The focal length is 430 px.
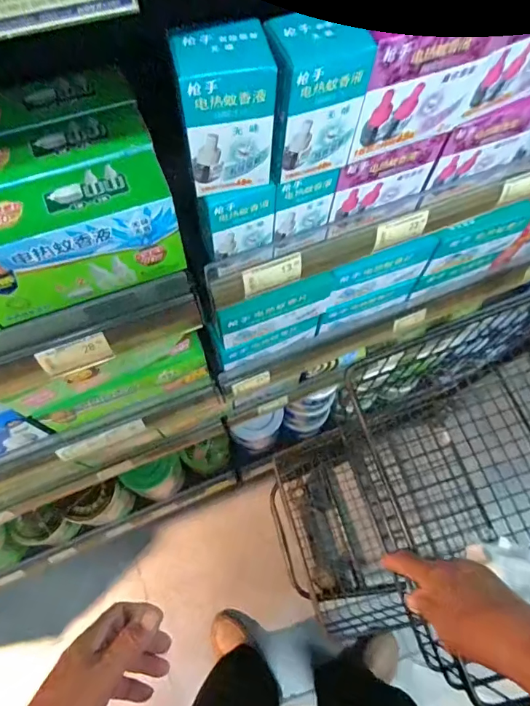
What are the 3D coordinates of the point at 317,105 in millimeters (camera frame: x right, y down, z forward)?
(36, -170, 294)

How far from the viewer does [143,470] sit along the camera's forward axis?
94.5cm

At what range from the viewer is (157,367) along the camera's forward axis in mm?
568

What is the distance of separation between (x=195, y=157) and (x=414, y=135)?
0.642 feet

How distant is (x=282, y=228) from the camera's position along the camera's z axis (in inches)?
16.21

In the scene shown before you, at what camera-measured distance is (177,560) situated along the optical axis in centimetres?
120.0

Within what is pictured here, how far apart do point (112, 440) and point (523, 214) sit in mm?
695

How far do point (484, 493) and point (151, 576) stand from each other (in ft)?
3.06

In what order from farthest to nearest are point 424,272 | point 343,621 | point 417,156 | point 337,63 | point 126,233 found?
point 343,621 → point 424,272 → point 417,156 → point 126,233 → point 337,63

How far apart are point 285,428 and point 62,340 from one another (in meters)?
0.81

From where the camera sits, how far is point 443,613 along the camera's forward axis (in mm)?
362

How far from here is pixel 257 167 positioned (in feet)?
1.09

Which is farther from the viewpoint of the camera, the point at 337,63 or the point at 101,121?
the point at 101,121

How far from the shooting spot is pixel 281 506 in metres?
1.12

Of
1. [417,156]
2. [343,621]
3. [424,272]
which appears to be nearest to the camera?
[417,156]

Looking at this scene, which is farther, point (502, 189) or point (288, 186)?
point (502, 189)

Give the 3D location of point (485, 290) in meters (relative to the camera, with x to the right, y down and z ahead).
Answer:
(0.425, -0.120, 0.824)

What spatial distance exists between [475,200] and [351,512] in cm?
84.1

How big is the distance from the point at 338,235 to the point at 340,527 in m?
0.87

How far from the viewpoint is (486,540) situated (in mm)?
597

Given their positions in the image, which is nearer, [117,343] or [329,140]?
[329,140]

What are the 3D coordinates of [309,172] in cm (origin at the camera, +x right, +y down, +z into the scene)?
(3.7, -15.0, 35.6)

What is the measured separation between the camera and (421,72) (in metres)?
0.31
